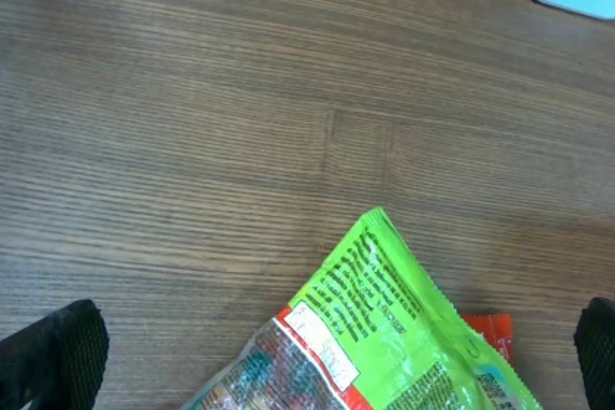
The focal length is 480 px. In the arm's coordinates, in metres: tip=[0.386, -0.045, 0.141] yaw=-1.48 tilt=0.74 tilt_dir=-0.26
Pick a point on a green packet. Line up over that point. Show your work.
Green packet: at (367, 353)
Where the gripper would land: (250, 292)
Offset right in the picture ≈ 0.054 m
Offset up in the picture ≈ -0.028 m
Picture right, in the arm's axes = (cos(yaw), sin(yaw)) = (cos(-1.48), sin(-1.48)) = (0.091, -0.996)
Picture up, in the arm's axes = (-sin(yaw), cos(yaw)) = (0.996, 0.091)
Move = offset right × picture right + offset up × picture up = 0.054 × (0.091, -0.996) + (-0.028) × (0.996, 0.091) = (-0.023, -0.056) m
Target = tip + move = (0.386, -0.045) + (-0.023, -0.056) = (0.363, -0.101) m
Distance to move = √((-0.023)² + (-0.056)²) = 0.061 m
Lined up before moving (within 0.02 m)? 0.061 ≥ 0.02, so no
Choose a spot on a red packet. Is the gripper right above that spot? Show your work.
Red packet: at (492, 324)
Where the gripper would land: (250, 292)
Offset right in the picture ≈ 0.137 m
Offset up in the picture ≈ -0.018 m
Picture right, in the arm's axes = (cos(yaw), sin(yaw)) = (cos(-1.48), sin(-1.48)) = (0.091, -0.996)
Picture up, in the arm's axes = (-sin(yaw), cos(yaw)) = (0.996, 0.091)
Move = offset right × picture right + offset up × picture up = 0.137 × (0.091, -0.996) + (-0.018) × (0.996, 0.091) = (-0.005, -0.138) m
Target = tip + move = (0.386, -0.045) + (-0.005, -0.138) = (0.381, -0.183) m
Distance to move = √((-0.005)² + (-0.138)²) = 0.138 m
Lined up (within 0.02 m)? 0.138 ≥ 0.02, so no
